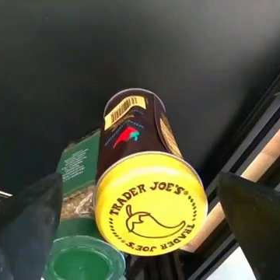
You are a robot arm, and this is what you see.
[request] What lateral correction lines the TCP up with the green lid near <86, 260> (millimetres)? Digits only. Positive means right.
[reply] -27
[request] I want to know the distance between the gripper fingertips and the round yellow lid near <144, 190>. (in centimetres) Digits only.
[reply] 1.0
